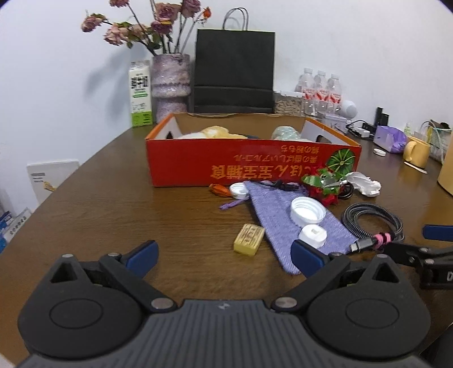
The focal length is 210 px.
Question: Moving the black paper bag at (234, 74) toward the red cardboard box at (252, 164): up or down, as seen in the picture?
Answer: down

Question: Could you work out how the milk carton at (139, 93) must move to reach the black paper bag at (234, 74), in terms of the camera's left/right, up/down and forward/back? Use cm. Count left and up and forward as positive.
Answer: [-31.2, 4.3, -2.0]

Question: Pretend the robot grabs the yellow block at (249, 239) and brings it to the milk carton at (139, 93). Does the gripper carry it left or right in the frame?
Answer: left

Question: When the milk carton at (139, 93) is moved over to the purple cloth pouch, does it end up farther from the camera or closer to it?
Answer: closer

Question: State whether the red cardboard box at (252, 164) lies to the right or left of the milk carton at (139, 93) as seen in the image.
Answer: right

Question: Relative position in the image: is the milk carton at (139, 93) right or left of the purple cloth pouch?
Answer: left

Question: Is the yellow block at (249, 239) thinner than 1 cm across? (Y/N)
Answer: N

